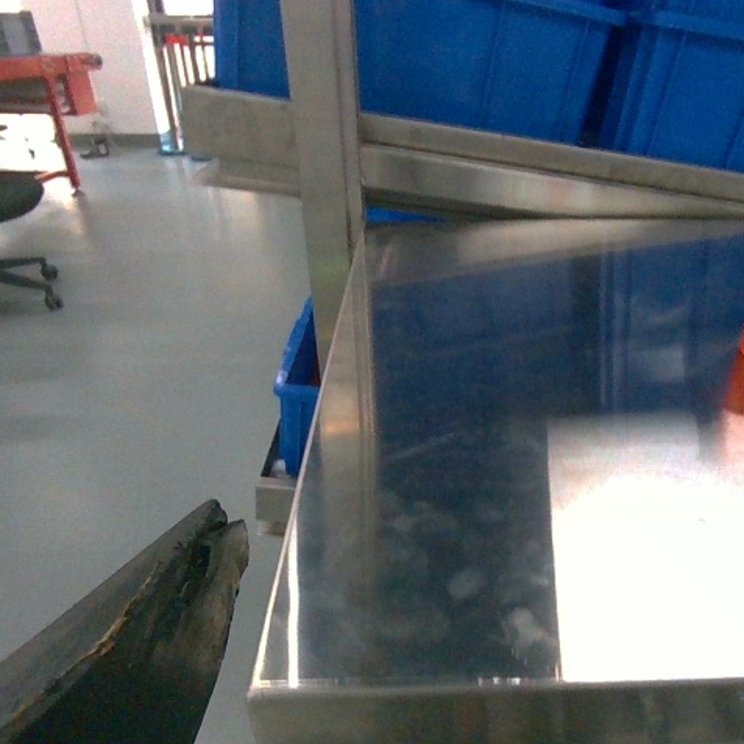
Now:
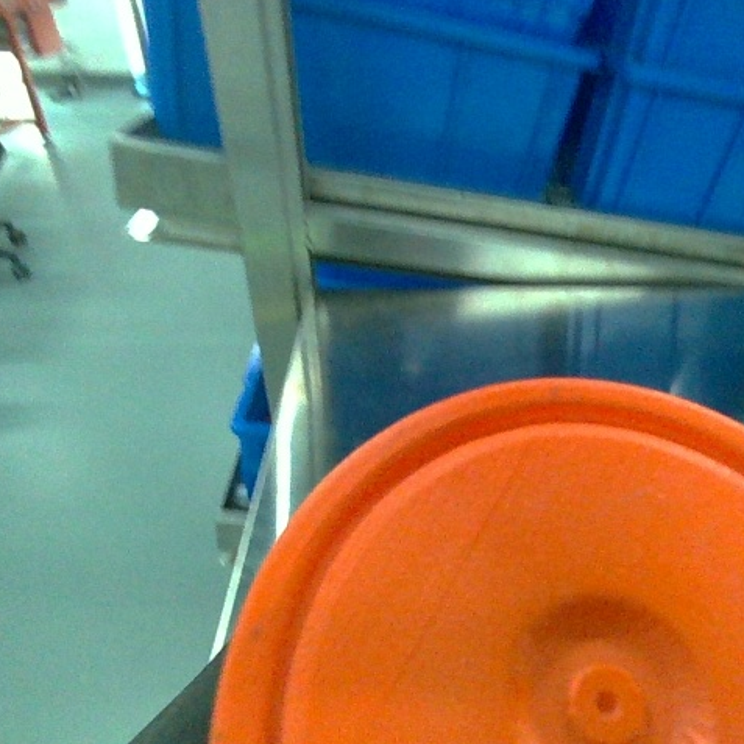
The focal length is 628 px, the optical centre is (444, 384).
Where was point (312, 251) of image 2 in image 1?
[365, 189]
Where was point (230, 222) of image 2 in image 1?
[286, 164]
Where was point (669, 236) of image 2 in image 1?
[698, 176]
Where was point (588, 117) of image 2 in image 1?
[615, 74]
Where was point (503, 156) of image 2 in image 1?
[537, 111]
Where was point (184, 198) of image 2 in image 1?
[245, 141]
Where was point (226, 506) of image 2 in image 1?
[265, 475]
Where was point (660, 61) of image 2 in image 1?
[683, 7]
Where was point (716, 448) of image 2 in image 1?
moved
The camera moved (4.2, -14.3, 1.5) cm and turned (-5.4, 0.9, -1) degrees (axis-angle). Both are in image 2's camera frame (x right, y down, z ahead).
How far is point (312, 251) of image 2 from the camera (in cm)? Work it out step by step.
Same point in image 1: (365, 189)
Lens distortion: small
Corrected for the turn = (365, 189) rotated by (5.4, -0.9, 1) degrees = (356, 120)
Shift in y = 120 - 251 = -131 px
Pixels from centre = 120 - 384 = -264 px
Depth = (focal length × move down - pixels from centre × move ahead) / shift = (628 × (-14.3) - (-264) × 1.5) / (-131) = (-8980.4 - (-396)) / (-131) = -8584.4 / (-131) = 65.5 cm
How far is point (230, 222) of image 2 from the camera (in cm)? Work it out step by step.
Same point in image 1: (286, 164)
Lens distortion: small
Corrected for the turn = (286, 164) rotated by (5.4, -0.9, 1) degrees = (274, 91)
Shift in y = 91 - 222 = -131 px
Pixels from centre = 91 - 384 = -293 px
Depth = (focal length × move down - pixels from centre × move ahead) / shift = (628 × (-14.3) - (-293) × 1.5) / (-131) = (-8980.4 - (-439.5)) / (-131) = -8540.9 / (-131) = 65.2 cm
